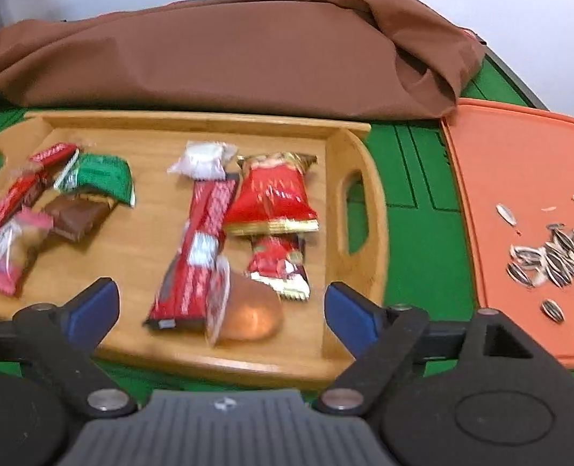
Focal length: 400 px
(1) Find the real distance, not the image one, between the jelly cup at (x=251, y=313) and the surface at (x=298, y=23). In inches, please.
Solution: 16.3 in
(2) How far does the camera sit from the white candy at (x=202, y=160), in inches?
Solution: 12.2 in
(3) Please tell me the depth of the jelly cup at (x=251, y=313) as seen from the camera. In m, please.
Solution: 0.213 m
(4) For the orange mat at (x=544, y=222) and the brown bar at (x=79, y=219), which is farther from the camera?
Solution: the orange mat
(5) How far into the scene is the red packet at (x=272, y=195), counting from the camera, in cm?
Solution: 26.7 cm
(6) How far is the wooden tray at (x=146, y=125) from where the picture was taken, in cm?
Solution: 37.7 cm
